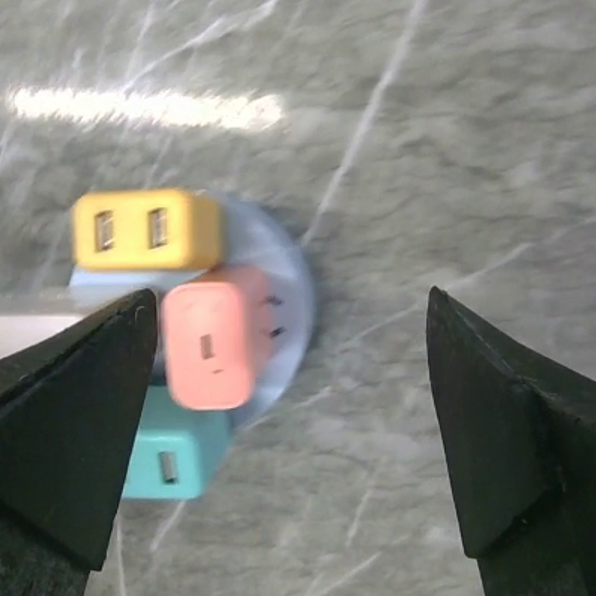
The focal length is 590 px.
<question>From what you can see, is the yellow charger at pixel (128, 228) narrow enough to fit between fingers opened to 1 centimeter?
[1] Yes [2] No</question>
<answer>2</answer>
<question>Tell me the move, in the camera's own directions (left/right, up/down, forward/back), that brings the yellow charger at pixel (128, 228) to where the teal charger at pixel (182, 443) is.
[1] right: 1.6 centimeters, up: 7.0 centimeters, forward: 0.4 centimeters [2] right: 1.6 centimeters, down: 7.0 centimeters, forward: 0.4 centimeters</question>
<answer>2</answer>
